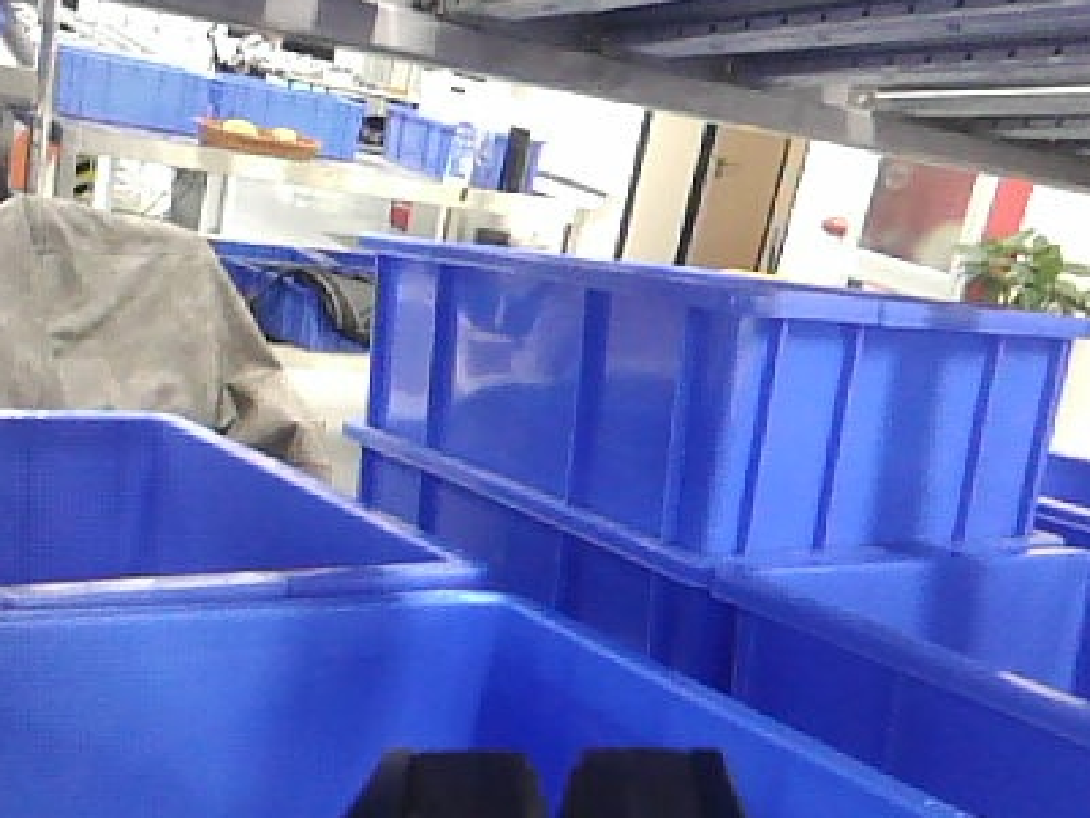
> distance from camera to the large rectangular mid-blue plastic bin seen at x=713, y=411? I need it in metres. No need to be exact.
Close to 0.77 m.
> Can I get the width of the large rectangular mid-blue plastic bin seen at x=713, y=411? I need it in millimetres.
160 mm wide.
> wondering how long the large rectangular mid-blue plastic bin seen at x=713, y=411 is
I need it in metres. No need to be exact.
0.50 m, roughly.
